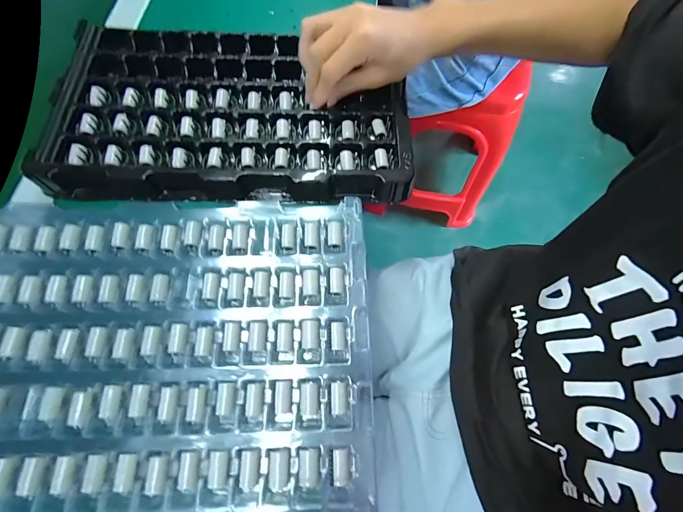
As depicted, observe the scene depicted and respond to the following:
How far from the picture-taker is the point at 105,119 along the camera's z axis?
0.339 meters

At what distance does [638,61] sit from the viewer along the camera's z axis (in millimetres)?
279

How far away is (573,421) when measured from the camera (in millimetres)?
263

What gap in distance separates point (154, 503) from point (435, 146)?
3.899 feet

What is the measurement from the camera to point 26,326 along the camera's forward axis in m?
0.250

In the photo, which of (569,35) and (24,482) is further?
(569,35)

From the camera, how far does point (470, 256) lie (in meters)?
0.438

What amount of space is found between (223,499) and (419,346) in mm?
239

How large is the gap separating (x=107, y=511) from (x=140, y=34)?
45.9 centimetres

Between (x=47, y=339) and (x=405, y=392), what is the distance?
1.085 feet

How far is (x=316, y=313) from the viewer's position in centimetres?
26.0

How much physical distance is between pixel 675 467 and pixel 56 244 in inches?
17.88

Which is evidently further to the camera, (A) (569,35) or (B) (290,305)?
(A) (569,35)

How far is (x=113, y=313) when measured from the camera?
25.7 cm

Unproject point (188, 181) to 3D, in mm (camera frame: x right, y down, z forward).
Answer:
(-146, -71, 321)

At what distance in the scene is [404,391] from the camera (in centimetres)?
38.1

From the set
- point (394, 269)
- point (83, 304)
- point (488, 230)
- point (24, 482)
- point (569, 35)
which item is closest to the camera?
point (24, 482)

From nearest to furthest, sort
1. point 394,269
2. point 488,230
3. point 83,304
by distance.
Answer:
1. point 83,304
2. point 394,269
3. point 488,230

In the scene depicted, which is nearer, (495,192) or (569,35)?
(569,35)

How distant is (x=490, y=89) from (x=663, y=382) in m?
0.611

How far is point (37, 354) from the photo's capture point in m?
0.243

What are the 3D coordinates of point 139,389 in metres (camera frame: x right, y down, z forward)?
(-0.143, 0.094, 0.238)

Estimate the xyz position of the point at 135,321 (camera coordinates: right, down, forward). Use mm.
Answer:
(-157, 50, 256)
